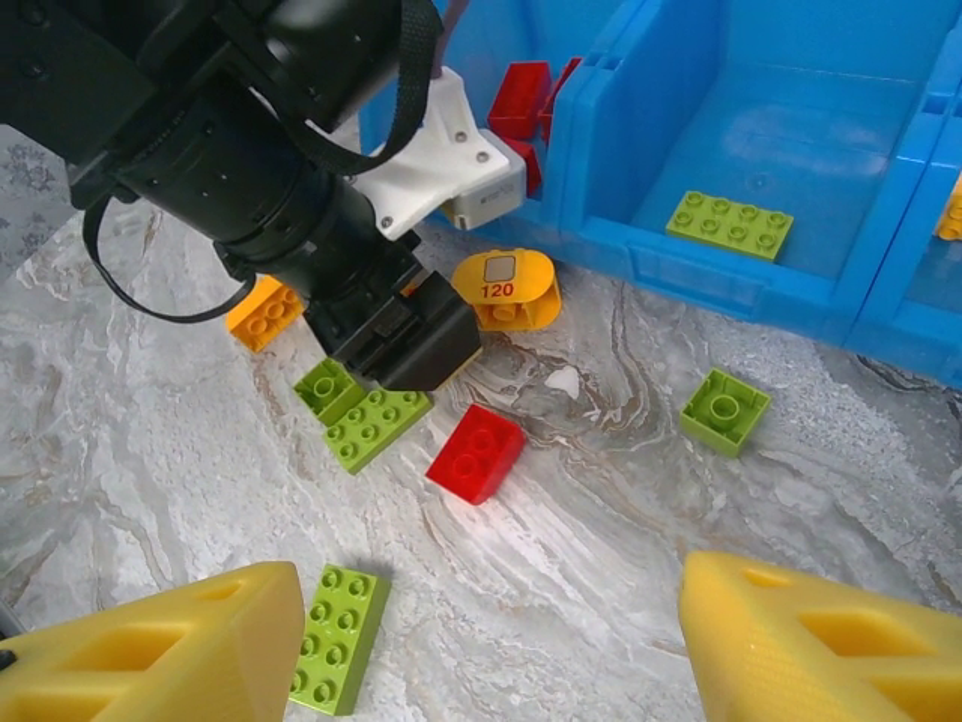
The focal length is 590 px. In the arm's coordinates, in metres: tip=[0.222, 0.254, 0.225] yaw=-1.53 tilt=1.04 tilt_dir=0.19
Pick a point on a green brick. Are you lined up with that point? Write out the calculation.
Green brick: at (338, 638)
Going straight down, the gripper lands at: (612, 682)
Gap right in the picture ≈ -0.127 m
Gap up in the picture ≈ 0.022 m
Picture right, in the arm's axes = (cos(yaw), sin(yaw)) = (cos(-1.53), sin(-1.53)) = (0.041, -0.999)
Picture up, in the arm's axes = (-sin(yaw), cos(yaw)) = (0.999, 0.041)
Move = gap right * picture right + gap up * picture up = -0.127 * (0.041, -0.999) + 0.022 * (0.999, 0.041) = (0.017, 0.128) m
Target = tip + move = (0.222, 0.254) + (0.017, 0.128) = (0.239, 0.382) m
Distance to move = sqrt(0.017^2 + 0.128^2) = 0.129 m
Lined up (within 0.02 m)? 0.129 >= 0.02, so no
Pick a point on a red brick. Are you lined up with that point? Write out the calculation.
Red brick: at (475, 452)
Going straight down, the gripper lands at: (612, 682)
Gap right in the picture ≈ -0.055 m
Gap up in the picture ≈ 0.108 m
Picture right, in the arm's axes = (cos(yaw), sin(yaw)) = (cos(-1.53), sin(-1.53)) = (0.041, -0.999)
Picture up, in the arm's axes = (-sin(yaw), cos(yaw)) = (0.999, 0.041)
Move = gap right * picture right + gap up * picture up = -0.055 * (0.041, -0.999) + 0.108 * (0.999, 0.041) = (0.106, 0.059) m
Target = tip + move = (0.222, 0.254) + (0.106, 0.059) = (0.328, 0.313) m
Distance to move = sqrt(0.106^2 + 0.059^2) = 0.121 m
Lined up (within 0.02 m)? 0.121 >= 0.02, so no
